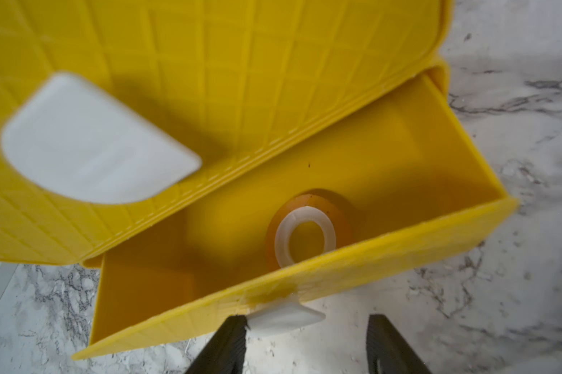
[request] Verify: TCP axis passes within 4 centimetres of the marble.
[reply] no
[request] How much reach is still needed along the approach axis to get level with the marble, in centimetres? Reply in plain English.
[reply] Approximately 0.8 centimetres.
